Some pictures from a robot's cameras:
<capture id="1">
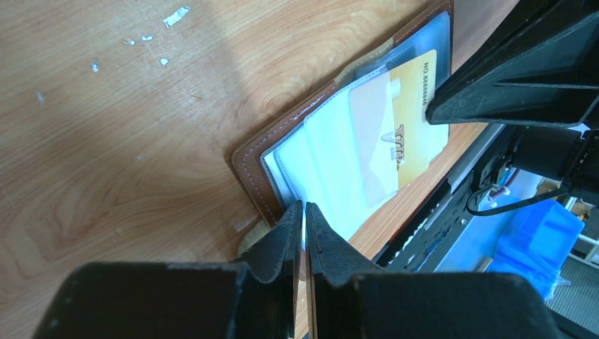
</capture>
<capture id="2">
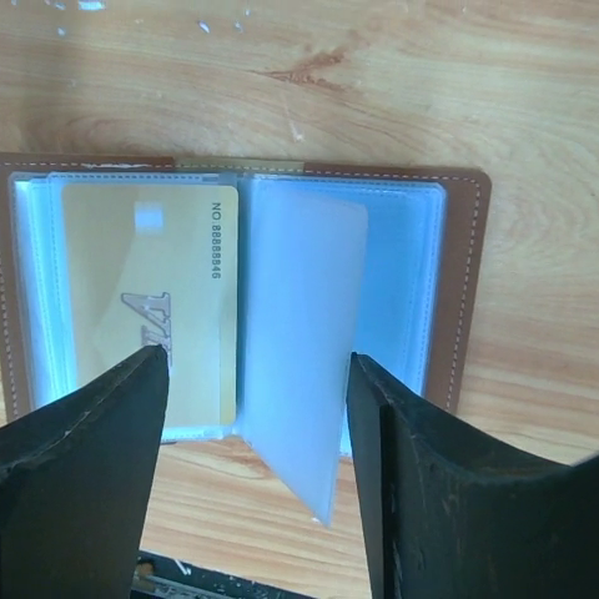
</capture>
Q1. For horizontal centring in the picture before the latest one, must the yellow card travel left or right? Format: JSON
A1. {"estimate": "left"}

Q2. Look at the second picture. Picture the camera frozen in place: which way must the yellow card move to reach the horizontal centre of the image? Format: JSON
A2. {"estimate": "right"}

